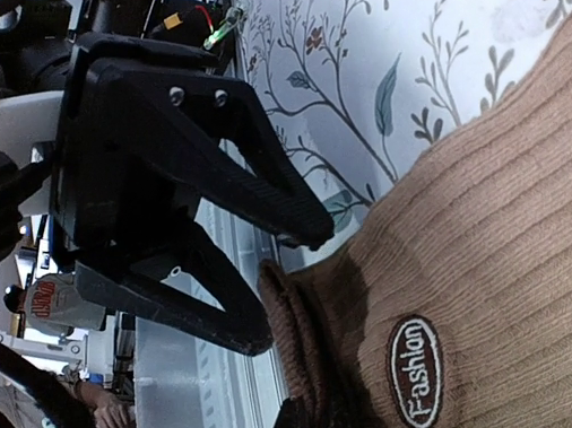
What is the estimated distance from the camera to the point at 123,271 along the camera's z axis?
0.135 metres

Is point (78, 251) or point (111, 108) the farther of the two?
point (78, 251)

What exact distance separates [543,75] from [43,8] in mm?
243

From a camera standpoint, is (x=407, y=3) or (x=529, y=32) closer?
(x=529, y=32)

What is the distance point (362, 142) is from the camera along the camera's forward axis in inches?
4.95

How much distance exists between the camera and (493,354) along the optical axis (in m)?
0.064

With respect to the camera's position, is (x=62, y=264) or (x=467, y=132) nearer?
(x=467, y=132)

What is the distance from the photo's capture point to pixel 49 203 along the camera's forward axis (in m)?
0.137

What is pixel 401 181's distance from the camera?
9.9cm

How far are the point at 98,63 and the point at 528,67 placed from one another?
4.86 inches

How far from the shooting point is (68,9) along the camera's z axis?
187 mm

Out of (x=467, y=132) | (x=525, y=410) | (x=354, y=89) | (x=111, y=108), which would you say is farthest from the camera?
(x=354, y=89)

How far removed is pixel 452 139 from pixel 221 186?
6.3 centimetres

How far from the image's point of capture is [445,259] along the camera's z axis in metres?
0.079

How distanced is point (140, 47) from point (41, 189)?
2.53 inches

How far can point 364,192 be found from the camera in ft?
0.397

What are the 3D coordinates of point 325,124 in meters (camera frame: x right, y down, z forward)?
(0.015, -0.035, 0.149)

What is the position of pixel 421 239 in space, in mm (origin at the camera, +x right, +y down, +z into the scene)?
(32, 6, 87)

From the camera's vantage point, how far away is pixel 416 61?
0.107 metres

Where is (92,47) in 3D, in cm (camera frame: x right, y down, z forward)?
(-6.5, -5.5, 11.0)

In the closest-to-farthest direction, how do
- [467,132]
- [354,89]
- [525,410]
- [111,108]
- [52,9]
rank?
[525,410], [467,132], [111,108], [354,89], [52,9]

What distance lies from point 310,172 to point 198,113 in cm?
5.0

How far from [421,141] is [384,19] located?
0.178 feet
